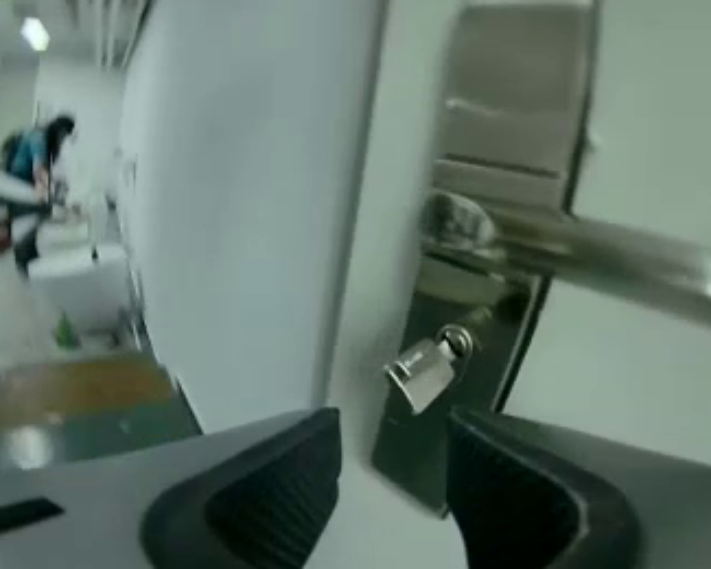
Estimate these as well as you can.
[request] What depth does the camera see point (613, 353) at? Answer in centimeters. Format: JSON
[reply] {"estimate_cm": 14.1}
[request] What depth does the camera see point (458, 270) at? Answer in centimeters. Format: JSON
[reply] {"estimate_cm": 18.8}
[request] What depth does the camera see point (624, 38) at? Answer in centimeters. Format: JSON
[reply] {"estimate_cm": 10.6}
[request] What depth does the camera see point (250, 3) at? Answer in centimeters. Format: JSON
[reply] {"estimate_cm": 65.8}
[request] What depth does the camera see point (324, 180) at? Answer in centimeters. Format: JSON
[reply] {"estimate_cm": 49.9}
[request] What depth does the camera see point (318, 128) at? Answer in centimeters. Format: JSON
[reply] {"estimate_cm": 49.8}
